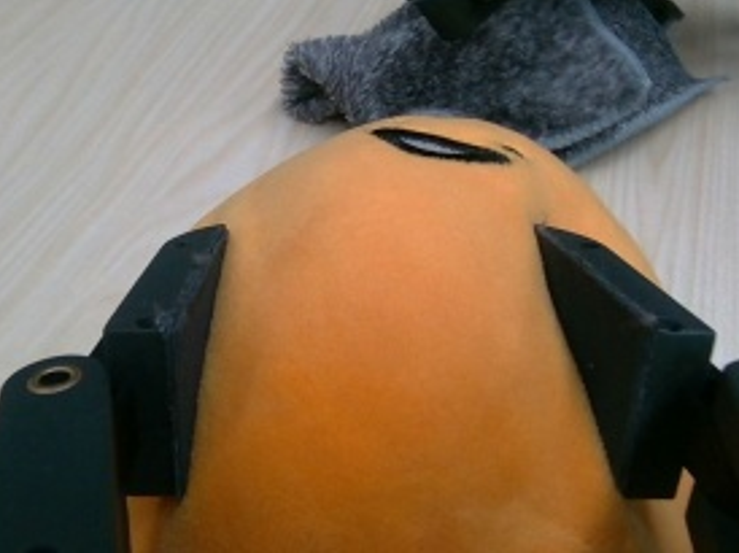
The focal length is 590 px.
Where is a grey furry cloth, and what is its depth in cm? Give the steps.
Location: (567, 71)
Endpoints: (281, 87), (677, 64)
Span in the image = √((677 - 281)² + (87 - 64)²) = 397 px
Physical span ≈ 17.8 cm
Depth = focal length × physical span / span in the image = 590 × 17.8 / 397 = 26.5 cm
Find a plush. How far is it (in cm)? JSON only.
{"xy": [395, 427], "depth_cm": 7.4}
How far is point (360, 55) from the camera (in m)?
0.244
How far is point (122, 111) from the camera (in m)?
0.291
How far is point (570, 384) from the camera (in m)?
0.080
